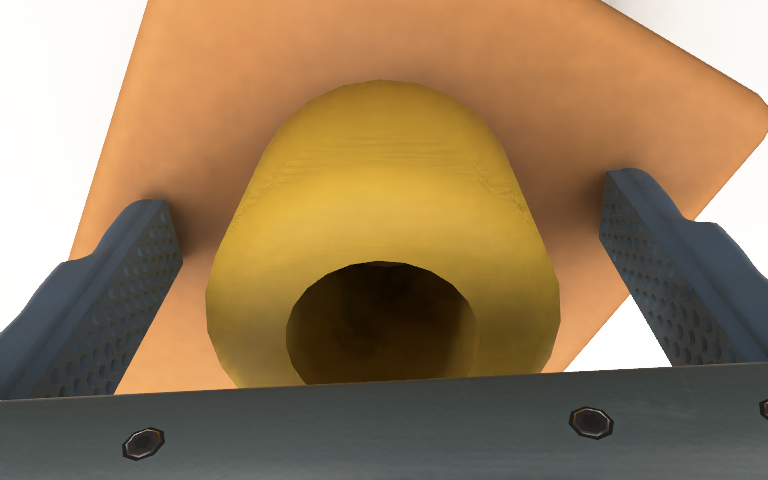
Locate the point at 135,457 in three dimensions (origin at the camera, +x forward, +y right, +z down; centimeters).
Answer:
(7.0, -2.8, 2.4)

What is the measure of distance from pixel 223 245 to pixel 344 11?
62mm

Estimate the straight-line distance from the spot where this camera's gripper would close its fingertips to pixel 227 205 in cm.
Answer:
4.1

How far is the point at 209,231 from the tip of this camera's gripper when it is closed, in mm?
47

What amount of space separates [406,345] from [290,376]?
3.2cm

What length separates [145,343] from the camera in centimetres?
18.7

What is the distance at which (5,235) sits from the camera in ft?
1.044

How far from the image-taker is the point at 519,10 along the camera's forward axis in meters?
0.139

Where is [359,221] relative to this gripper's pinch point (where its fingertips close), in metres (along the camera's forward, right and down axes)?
(-0.060, -0.004, 0.003)

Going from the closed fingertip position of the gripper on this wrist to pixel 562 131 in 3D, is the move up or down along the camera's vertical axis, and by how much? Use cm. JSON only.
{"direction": "up", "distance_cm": 2.1}

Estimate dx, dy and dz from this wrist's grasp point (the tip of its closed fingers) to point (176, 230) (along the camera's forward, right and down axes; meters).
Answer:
(0.004, -0.056, 0.003)

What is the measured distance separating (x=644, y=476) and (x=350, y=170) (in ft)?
0.206

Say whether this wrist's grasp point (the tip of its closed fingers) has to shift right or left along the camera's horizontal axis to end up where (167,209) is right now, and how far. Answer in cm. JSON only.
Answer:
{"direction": "left", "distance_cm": 5.6}

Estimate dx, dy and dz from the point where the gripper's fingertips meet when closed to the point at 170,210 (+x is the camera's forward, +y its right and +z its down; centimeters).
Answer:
(0.1, -5.6, -0.2)

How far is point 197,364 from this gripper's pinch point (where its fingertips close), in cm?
7.7

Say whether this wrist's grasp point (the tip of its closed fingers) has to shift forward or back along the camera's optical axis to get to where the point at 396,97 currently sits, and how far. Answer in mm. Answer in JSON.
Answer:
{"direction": "back", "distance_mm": 28}

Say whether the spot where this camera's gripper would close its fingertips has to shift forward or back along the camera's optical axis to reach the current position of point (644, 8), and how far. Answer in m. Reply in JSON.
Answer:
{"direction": "forward", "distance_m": 0.098}

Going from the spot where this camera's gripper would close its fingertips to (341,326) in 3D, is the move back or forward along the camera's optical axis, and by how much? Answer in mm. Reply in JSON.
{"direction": "back", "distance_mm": 19}

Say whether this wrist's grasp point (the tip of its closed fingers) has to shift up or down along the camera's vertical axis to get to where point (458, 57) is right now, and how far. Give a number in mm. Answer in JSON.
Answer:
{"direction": "up", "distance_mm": 36}

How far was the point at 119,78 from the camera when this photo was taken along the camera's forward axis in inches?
10.95
